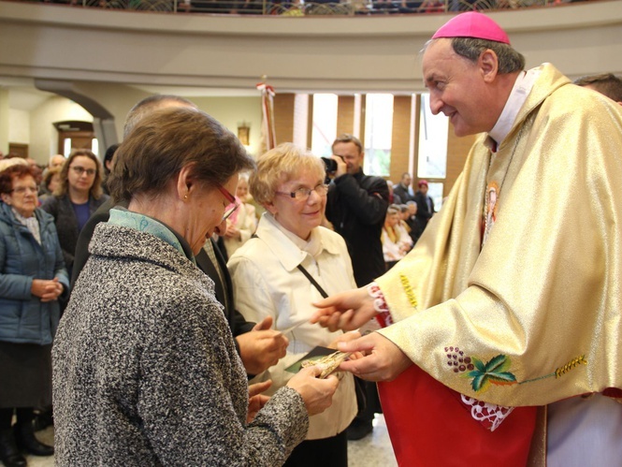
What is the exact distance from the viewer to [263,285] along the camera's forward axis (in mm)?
2161

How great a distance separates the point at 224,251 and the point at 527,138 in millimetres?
2280

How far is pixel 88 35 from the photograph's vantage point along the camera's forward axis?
11196mm

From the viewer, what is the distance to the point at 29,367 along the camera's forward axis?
3.44 metres

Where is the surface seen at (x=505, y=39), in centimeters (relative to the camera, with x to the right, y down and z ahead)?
(53, -53, 175)

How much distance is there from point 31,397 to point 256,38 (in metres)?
9.02

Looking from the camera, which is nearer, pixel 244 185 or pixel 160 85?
pixel 244 185

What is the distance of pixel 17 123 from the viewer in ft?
50.4

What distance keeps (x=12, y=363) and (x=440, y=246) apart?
2.60 meters

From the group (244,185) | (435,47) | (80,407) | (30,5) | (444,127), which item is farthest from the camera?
(444,127)

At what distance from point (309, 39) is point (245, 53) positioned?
3.87ft

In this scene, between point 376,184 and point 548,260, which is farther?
point 376,184

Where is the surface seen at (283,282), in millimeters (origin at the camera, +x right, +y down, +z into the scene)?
(-94, 169, 2188)

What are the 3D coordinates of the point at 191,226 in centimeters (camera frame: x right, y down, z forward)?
(-24, -1, 126)

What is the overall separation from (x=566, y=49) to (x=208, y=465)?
409 inches

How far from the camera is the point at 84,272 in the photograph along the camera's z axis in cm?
121

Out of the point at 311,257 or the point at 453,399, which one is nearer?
the point at 453,399

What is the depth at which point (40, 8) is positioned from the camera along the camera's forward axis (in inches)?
426

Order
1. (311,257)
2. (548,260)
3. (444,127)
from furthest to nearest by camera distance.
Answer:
(444,127) > (311,257) > (548,260)

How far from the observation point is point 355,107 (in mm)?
15650

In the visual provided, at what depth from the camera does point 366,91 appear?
1134 centimetres

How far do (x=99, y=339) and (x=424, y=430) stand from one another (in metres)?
0.87

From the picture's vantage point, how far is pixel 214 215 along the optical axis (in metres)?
1.30
